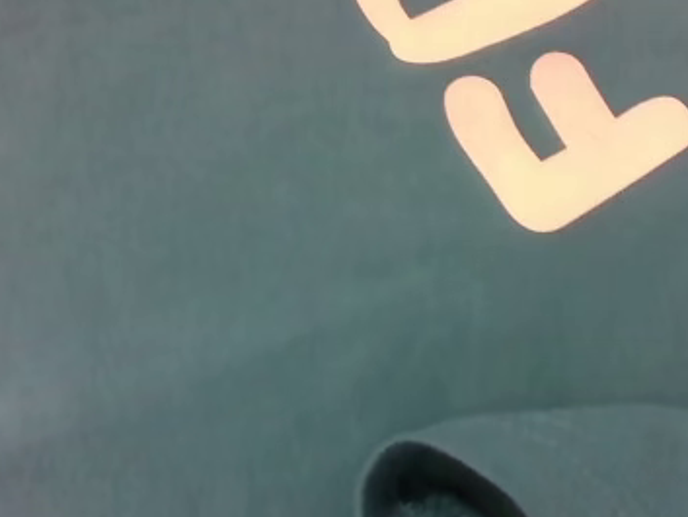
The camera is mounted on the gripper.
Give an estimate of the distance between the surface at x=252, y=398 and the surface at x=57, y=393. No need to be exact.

3 centimetres

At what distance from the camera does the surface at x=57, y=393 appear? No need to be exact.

19 centimetres

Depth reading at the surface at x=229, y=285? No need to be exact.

20 centimetres

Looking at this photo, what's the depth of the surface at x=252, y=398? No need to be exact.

20 centimetres

